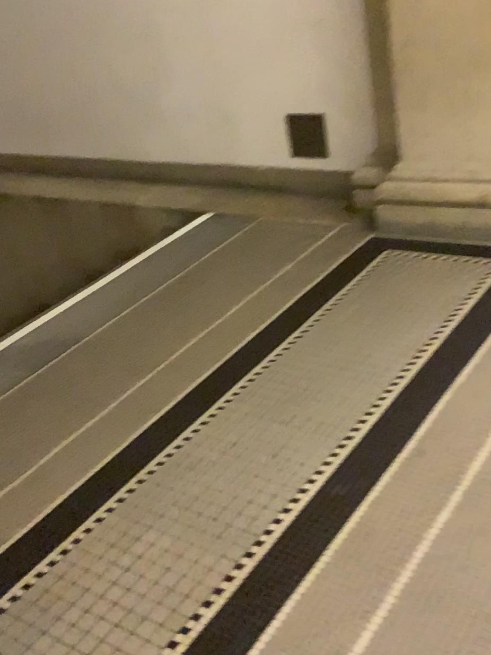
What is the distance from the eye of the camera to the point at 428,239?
328cm

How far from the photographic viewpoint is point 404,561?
1.82 meters

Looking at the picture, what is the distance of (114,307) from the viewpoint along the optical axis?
3256mm

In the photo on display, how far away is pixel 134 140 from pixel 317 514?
304cm

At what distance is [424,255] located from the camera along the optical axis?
3185 mm

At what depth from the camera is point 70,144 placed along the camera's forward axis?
16.0 feet

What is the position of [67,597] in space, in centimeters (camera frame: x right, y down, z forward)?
(-40, 60, 190)

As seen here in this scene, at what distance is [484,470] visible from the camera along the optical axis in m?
2.04

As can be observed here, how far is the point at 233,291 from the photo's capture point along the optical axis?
10.4ft

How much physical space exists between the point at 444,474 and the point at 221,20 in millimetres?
2605

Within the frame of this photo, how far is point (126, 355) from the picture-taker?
289 centimetres

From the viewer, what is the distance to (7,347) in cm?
312

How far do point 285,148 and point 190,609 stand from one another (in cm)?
263

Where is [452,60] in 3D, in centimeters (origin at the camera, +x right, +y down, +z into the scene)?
(75, -97, 302)

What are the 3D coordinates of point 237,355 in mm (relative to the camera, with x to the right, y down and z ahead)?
(-25, 89, 2739)

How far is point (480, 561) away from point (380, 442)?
1.57 ft

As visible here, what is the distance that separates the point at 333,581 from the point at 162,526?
472 millimetres

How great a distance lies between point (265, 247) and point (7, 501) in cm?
166
